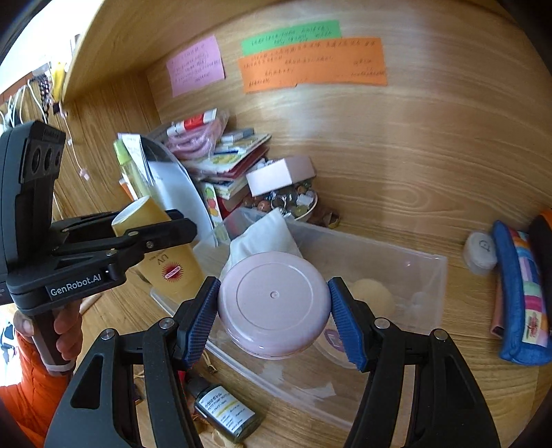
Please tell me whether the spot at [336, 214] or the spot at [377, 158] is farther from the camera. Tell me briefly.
The spot at [336, 214] is deeper.
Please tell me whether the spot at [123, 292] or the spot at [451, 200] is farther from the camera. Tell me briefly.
The spot at [123, 292] is deeper.
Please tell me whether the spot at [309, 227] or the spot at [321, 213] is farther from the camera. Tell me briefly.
The spot at [321, 213] is deeper.
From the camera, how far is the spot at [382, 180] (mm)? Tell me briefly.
That's 265 mm.
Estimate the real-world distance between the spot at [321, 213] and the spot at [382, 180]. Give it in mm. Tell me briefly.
~112 mm
